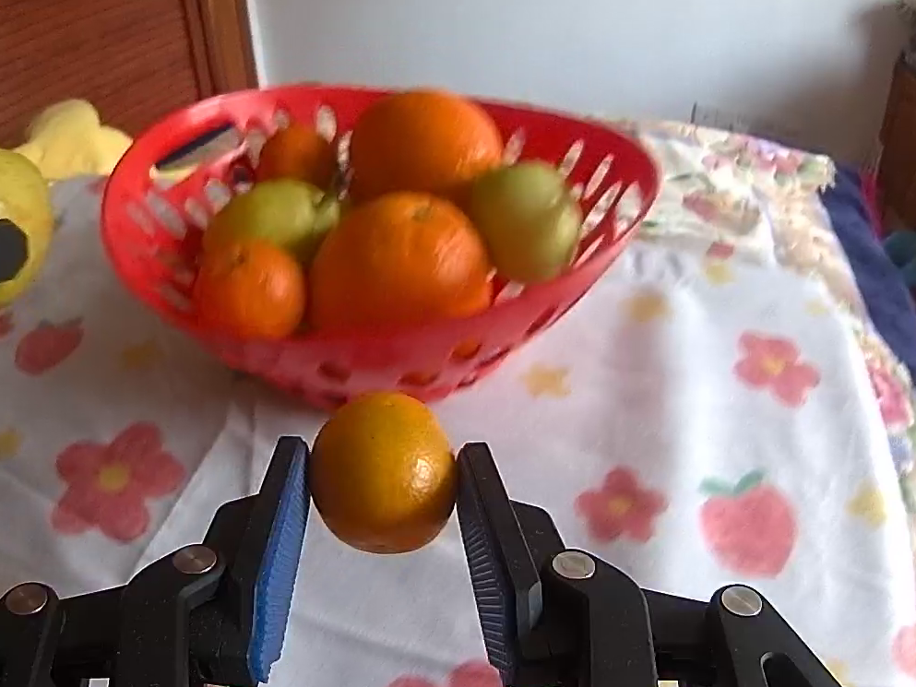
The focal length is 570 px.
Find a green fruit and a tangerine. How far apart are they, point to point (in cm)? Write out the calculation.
Green fruit: at (526, 213), depth ≈ 22.6 cm
Tangerine: at (249, 284), depth ≈ 20.7 cm
Difference in the image plane ≈ 11.2 cm
Depth difference = 22.6 - 20.7 = 1.9 cm
Straight-line distance = √(difference in the image plane² + depth difference²) = √(11.2² + 1.9²) = 11.4 cm
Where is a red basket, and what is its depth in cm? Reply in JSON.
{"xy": [152, 222], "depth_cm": 25.8}
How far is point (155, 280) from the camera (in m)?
0.226
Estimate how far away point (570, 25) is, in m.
1.727
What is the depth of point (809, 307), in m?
0.279
